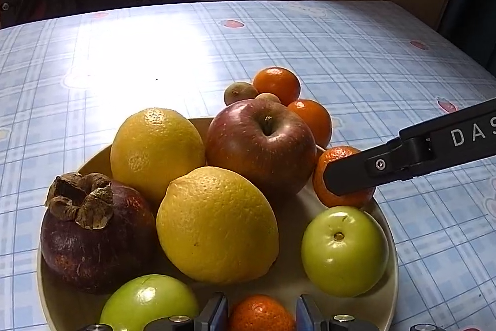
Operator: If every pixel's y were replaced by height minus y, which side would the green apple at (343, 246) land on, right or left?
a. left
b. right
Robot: b. right
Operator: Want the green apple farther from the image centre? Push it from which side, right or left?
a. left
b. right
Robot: a. left
